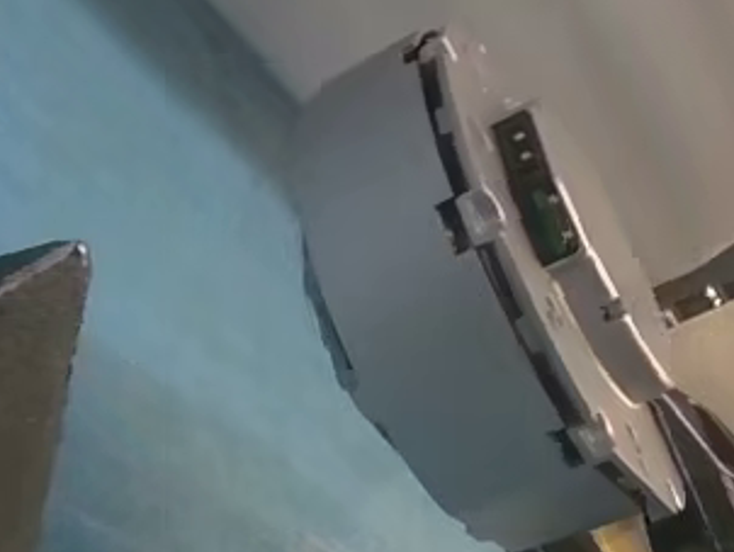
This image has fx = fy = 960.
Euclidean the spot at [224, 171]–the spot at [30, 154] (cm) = 18.2
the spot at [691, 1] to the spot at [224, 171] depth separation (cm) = 18.5
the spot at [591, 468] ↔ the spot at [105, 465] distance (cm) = 16.8
